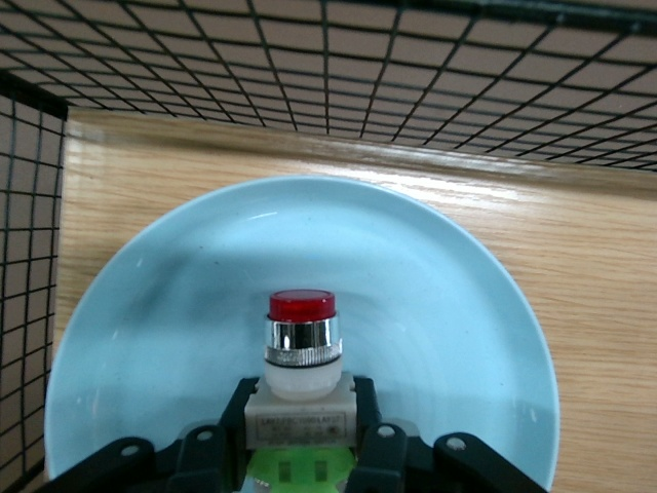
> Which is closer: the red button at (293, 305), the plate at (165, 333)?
red button
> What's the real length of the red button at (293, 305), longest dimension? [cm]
2
